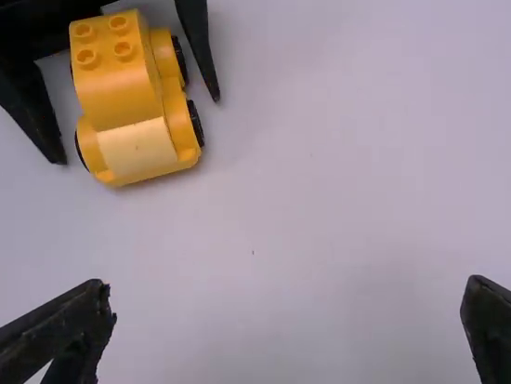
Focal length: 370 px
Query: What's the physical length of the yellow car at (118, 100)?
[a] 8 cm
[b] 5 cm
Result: a
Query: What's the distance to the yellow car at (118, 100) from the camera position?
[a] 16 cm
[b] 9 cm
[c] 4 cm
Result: a
